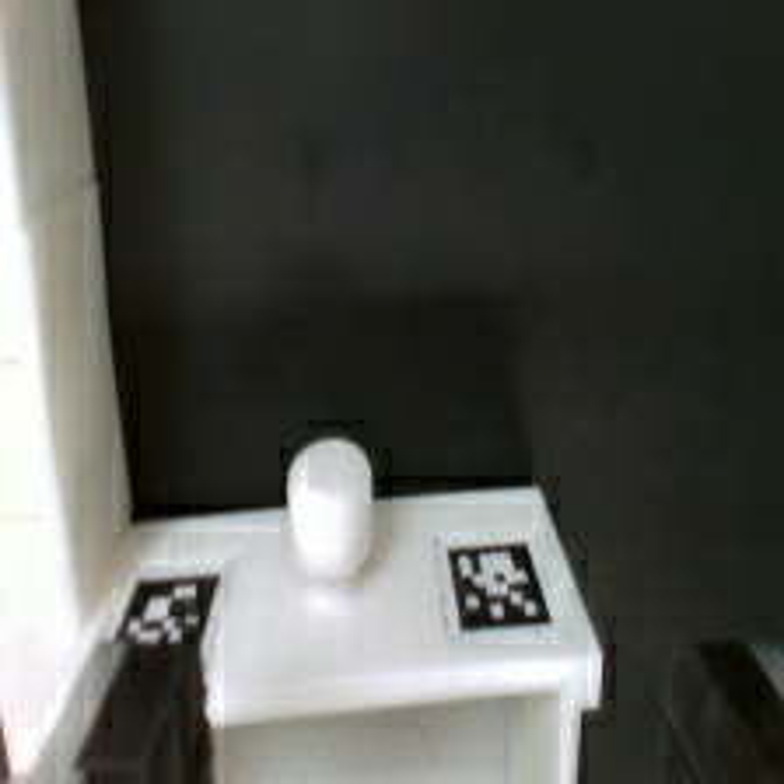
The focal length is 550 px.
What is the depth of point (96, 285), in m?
0.132
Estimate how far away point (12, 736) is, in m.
0.127
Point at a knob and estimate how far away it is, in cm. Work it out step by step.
Pixel: (330, 505)
Opposite edges: (288, 507), (372, 507)
Size in the image = 372 - 288 = 84 px
Physical size ≈ 1.8 cm
Distance from the camera = focal length * physical size / size in the image = 550 * 1.8 / 84 = 11.8 cm
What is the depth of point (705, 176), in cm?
14.0
